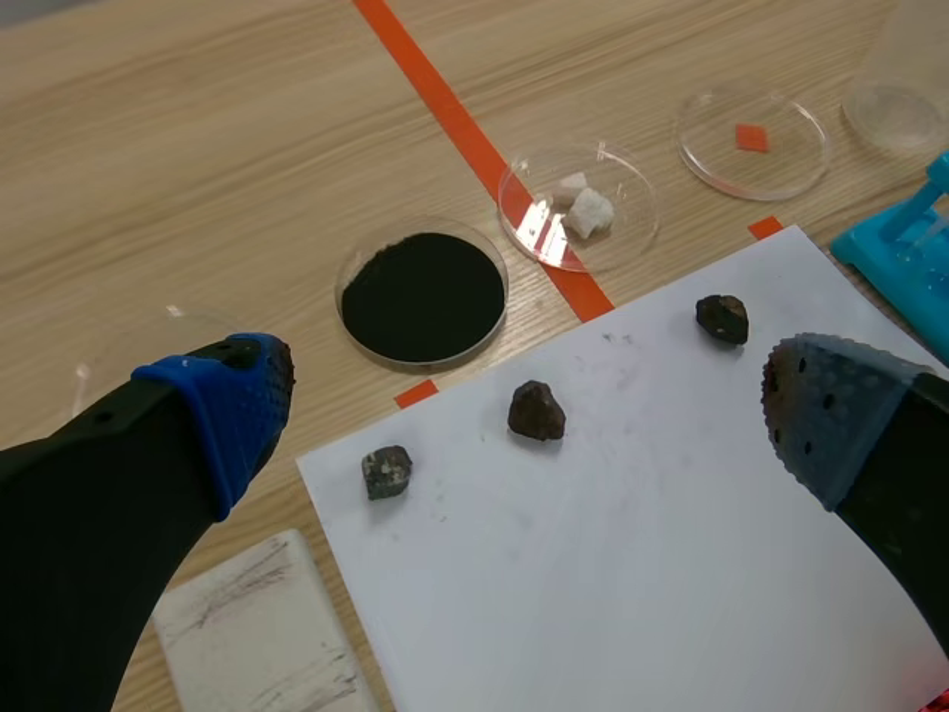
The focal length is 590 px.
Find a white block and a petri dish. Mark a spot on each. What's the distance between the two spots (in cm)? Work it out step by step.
White block: pixel (590, 211), depth ≈ 31.6 cm
Petri dish: pixel (531, 215), depth ≈ 33.2 cm
Offset across the image ≈ 3.1 cm
Depth offset = 33.2 − 31.6 = 1.6 cm
Total distance = √(offset across the image² + depth offset²) = √(3.1² + 1.6²) = 3.5 cm
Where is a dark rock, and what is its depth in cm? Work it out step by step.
Pixel: (536, 416)
Edge pixels: (512, 403), (565, 418)
Apparent size = √((565 − 512)² + (418 − 403)²) = 55 px
True size ≈ 2.5 cm
Distance = focal length × true size / apparent size = 590 × 2.5 / 55 = 26.8 cm
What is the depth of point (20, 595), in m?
0.058
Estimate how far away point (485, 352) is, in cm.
29.4
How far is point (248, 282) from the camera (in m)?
0.311
